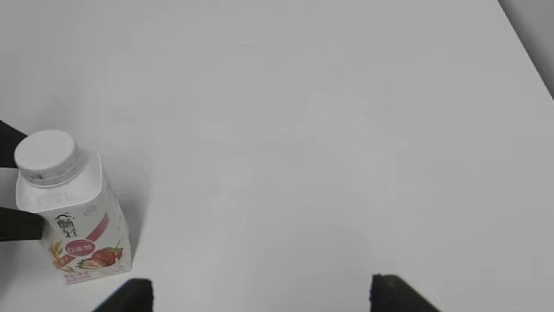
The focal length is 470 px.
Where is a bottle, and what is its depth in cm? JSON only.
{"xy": [75, 226], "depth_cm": 32.6}
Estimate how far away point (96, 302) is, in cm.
37.8
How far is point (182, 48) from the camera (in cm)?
57.8
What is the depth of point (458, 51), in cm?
56.4
